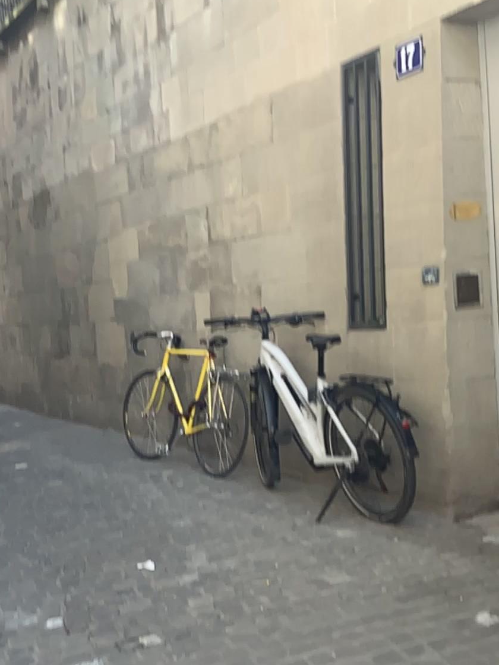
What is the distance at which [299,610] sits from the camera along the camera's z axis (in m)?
3.59

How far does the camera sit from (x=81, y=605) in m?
3.87

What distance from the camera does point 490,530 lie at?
14.7ft

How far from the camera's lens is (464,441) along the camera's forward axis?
4.72 metres

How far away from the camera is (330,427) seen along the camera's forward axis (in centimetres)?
493

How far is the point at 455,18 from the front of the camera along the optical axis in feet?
15.2

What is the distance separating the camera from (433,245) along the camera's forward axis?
4675mm

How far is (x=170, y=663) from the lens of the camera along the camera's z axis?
10.4ft
